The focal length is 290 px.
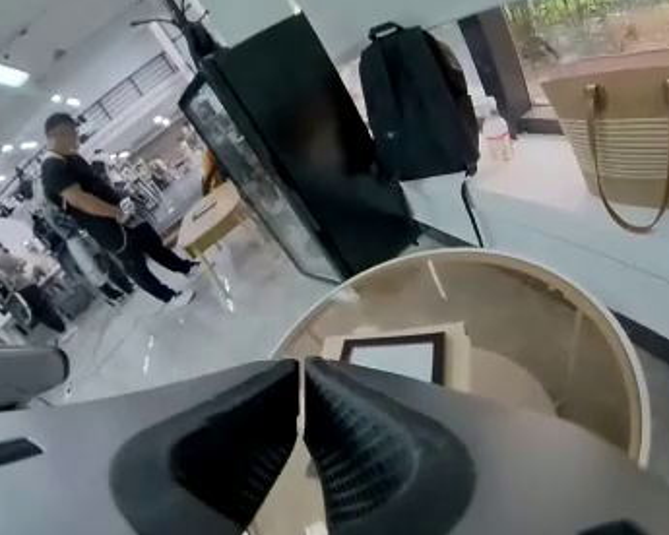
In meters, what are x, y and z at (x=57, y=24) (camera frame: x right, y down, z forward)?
(-3.105, -2.636, 1.710)

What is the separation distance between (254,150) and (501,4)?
84.7cm

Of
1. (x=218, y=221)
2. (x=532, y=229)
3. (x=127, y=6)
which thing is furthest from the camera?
(x=127, y=6)

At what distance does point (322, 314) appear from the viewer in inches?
26.29

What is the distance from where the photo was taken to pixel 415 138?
2.833 ft

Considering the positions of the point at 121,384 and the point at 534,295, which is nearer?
the point at 534,295

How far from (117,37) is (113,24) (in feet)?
0.68

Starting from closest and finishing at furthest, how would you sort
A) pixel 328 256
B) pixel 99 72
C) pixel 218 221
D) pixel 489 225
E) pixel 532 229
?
pixel 532 229 → pixel 489 225 → pixel 328 256 → pixel 218 221 → pixel 99 72

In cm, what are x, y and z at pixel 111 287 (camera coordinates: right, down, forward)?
(-262.1, 33.2, 293.7)

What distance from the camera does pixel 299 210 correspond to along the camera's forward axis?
1086 mm

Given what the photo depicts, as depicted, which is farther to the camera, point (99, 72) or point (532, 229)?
point (99, 72)

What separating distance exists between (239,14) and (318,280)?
1.97 meters

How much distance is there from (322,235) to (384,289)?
0.55 m

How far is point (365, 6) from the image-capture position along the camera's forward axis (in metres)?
0.80

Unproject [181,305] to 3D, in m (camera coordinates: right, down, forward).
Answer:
(-1.243, 0.343, 2.231)

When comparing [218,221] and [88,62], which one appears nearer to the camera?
[218,221]

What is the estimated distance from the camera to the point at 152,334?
7.037 feet

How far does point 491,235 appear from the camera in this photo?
0.89 metres

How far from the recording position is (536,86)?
2.432 feet

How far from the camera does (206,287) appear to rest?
7.289 feet

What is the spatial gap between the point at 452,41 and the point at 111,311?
4.11 meters

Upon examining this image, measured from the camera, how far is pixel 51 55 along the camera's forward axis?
2062 millimetres

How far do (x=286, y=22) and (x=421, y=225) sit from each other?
0.99 meters
